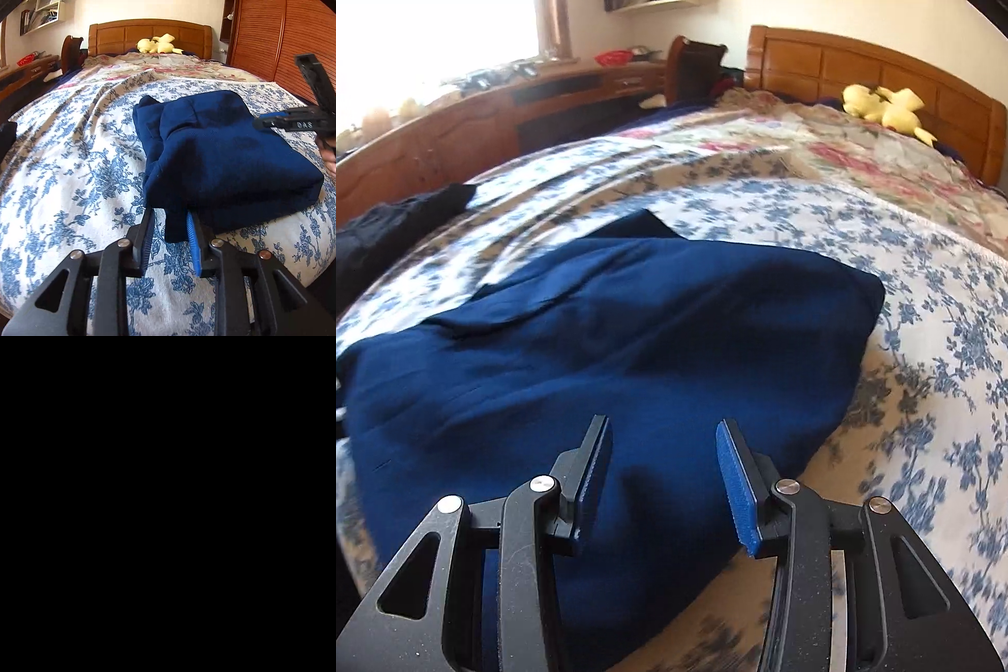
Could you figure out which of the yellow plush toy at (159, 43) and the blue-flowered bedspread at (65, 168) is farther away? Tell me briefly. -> The yellow plush toy, I'd say.
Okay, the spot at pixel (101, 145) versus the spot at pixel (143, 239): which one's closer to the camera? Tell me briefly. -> The nearer one is the spot at pixel (143, 239).
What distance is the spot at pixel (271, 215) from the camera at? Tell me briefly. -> Around 14.0 cm.
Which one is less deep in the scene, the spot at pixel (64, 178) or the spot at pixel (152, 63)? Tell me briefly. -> The spot at pixel (64, 178) is closer to the camera.
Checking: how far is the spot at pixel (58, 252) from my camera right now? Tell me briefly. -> Roughly 10.0 cm from the viewpoint.
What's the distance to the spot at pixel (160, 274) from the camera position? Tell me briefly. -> Roughly 10.2 cm.
